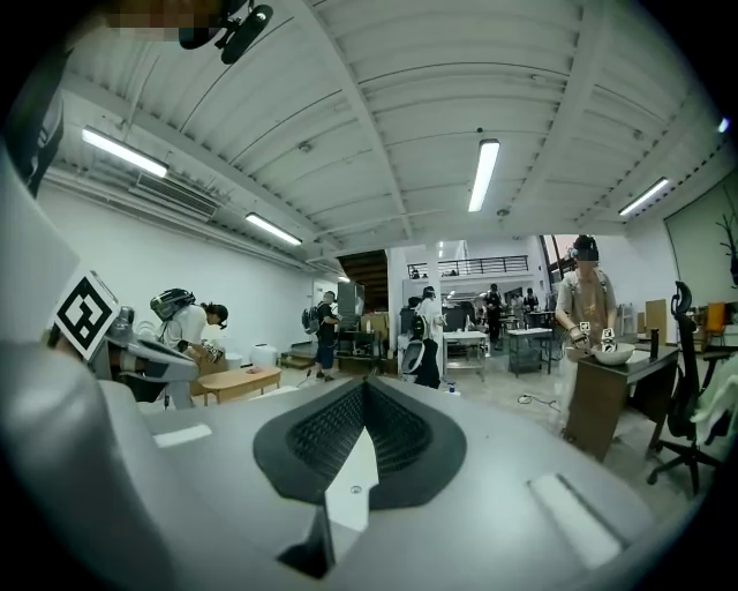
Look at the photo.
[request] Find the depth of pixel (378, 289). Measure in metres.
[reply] 5.003 m
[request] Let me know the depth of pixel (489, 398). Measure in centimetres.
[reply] 182.0 cm
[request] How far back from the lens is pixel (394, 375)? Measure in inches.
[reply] 119.9 in
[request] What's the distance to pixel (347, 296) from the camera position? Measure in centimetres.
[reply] 394.0 cm
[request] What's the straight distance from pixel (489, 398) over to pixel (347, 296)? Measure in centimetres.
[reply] 324.0 cm
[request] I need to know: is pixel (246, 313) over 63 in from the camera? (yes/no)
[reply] yes
